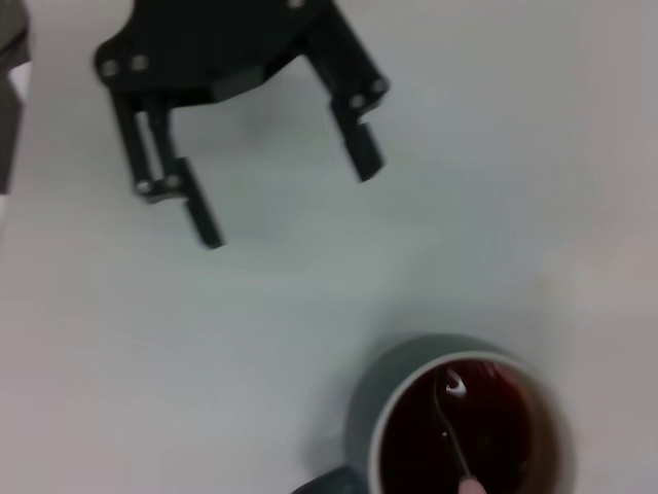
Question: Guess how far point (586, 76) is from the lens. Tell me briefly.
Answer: The scene depth at point (586, 76) is 34.4 centimetres.

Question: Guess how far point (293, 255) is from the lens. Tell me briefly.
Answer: The scene depth at point (293, 255) is 32.4 centimetres.

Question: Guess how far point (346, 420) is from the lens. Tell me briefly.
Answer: The scene depth at point (346, 420) is 31.2 centimetres.

